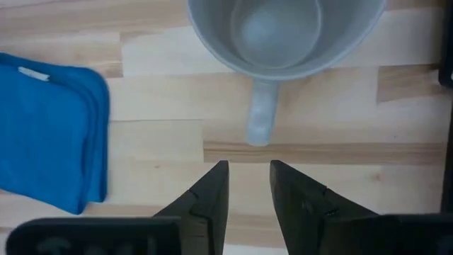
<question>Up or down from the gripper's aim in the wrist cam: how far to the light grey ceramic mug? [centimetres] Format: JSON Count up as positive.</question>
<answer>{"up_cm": 5.8}</answer>
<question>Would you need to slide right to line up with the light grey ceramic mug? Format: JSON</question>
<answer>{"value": true}</answer>
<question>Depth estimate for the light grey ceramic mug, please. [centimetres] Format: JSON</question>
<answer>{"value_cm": 20.2}</answer>
